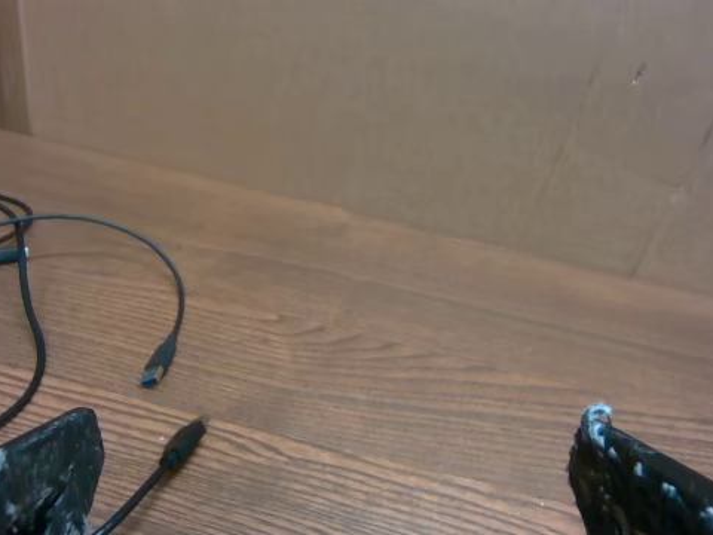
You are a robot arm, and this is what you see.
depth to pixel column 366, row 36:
537 millimeters
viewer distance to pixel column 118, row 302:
378 millimeters
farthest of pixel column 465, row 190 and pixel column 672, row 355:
pixel column 465, row 190
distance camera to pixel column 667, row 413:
395 millimeters
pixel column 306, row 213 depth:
596 millimeters
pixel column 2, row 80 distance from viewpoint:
611 millimeters
